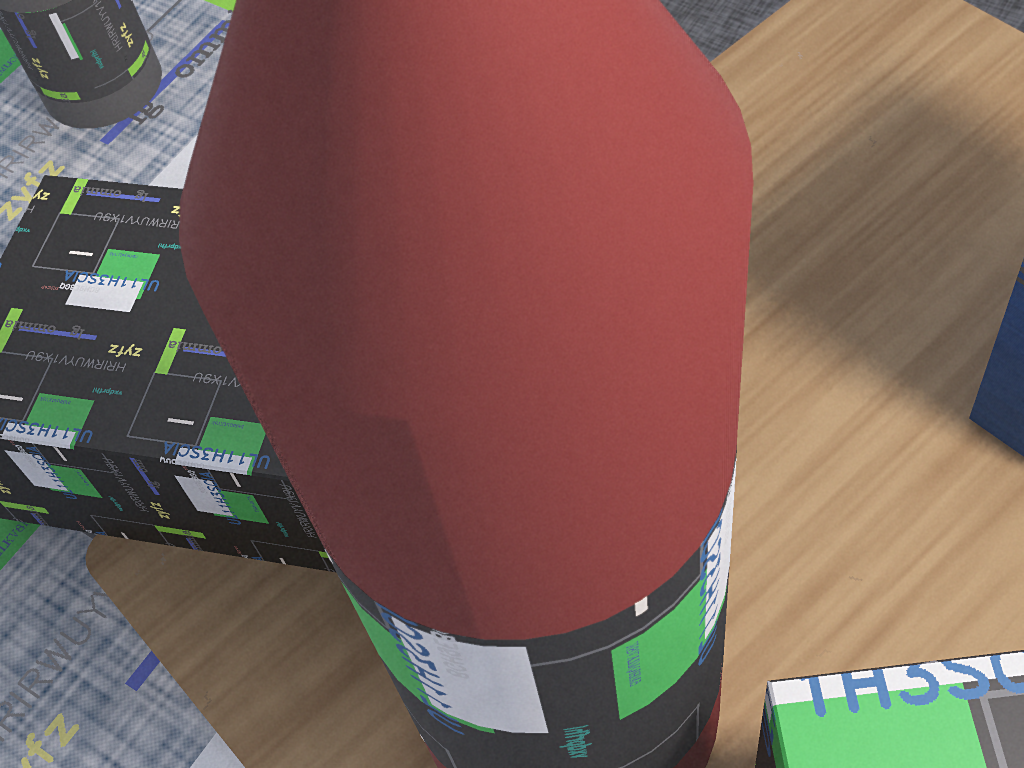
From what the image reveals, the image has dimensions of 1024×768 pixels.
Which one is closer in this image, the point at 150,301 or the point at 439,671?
the point at 439,671

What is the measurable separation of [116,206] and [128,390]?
0.08m

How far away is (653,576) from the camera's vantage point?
0.788ft

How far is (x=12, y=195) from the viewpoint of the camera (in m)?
0.54

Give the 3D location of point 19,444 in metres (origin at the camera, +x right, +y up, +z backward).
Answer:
(-0.147, -0.018, -0.395)

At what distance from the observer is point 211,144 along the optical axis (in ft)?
0.60

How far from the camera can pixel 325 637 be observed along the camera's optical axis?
1.364ft

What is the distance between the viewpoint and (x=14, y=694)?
0.42 meters

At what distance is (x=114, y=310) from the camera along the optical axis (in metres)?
0.42

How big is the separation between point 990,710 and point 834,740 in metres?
0.04

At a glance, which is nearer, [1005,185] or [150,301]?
[150,301]

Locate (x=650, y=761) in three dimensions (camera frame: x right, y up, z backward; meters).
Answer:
(0.034, -0.092, -0.324)

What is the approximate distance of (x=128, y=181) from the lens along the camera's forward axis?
1.758 feet

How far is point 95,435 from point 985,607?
0.885 feet

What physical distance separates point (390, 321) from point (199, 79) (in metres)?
0.43

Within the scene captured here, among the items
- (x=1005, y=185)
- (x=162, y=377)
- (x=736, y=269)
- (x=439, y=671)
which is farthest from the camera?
(x=1005, y=185)

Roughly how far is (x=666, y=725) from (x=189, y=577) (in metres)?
0.19

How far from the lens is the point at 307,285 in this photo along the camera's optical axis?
174 mm

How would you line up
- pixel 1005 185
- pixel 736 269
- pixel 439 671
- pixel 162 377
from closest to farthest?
pixel 736 269 → pixel 439 671 → pixel 162 377 → pixel 1005 185

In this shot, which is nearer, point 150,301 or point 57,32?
point 150,301

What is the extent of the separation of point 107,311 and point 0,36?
244 mm

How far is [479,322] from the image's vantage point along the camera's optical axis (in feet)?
0.56

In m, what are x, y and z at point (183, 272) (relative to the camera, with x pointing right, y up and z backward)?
(-0.104, 0.035, -0.421)
